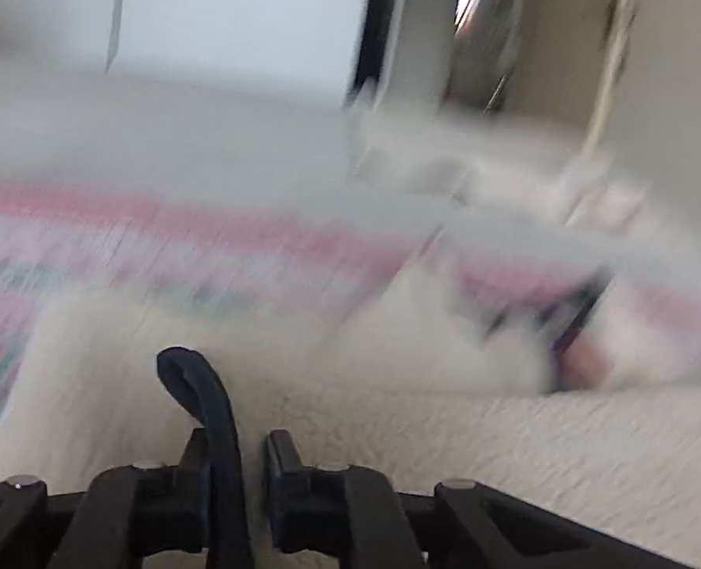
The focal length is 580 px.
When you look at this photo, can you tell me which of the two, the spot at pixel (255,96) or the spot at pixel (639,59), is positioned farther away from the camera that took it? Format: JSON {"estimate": "spot at pixel (639,59)"}
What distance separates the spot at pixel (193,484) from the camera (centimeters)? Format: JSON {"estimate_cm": 10.2}
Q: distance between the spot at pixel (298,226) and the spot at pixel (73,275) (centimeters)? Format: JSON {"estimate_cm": 21.2}
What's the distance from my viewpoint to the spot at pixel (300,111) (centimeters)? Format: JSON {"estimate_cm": 100.1}
